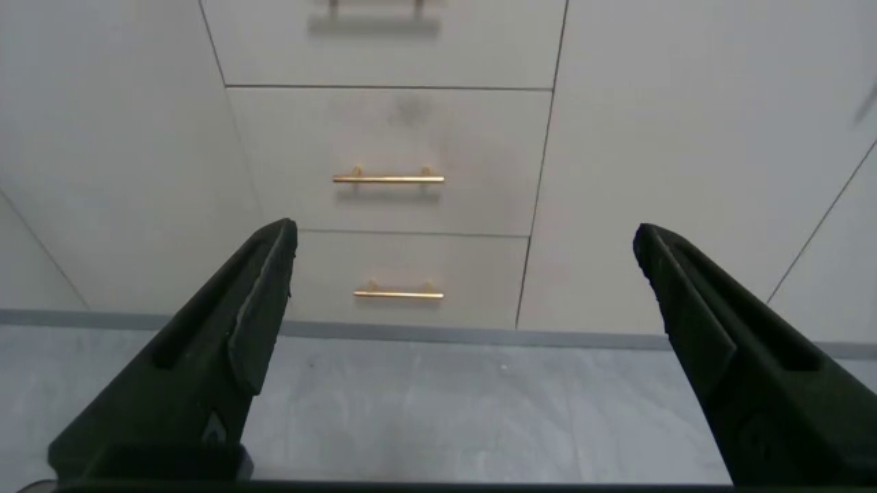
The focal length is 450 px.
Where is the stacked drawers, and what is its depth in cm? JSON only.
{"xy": [391, 156], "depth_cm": 61.9}
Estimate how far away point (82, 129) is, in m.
0.62
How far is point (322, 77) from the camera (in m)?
0.55
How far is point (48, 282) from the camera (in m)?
0.86
